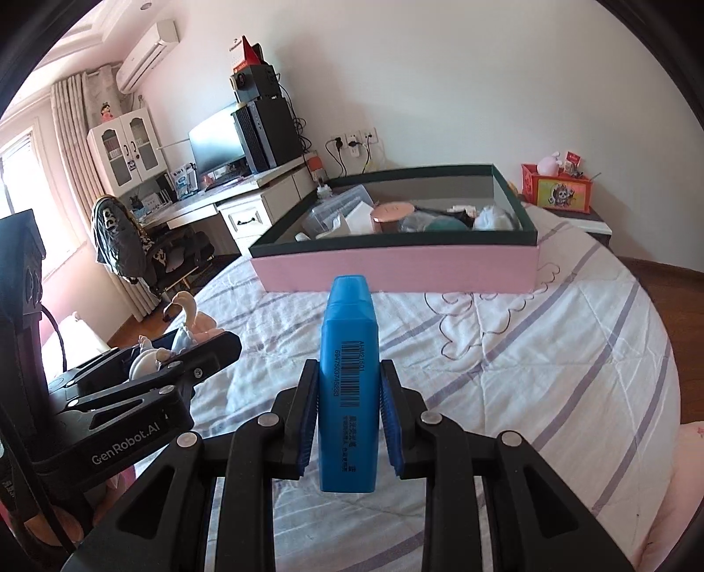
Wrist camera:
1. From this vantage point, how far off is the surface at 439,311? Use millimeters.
I'd estimate 213 mm.
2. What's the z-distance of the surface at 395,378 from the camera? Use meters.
I'd estimate 0.101 m.
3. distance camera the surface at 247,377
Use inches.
Estimated at 8.1 in.
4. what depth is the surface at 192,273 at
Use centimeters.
168.6 cm from the camera.
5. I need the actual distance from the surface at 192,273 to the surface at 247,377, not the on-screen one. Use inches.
Just about 71.2 in.
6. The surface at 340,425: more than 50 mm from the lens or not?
yes
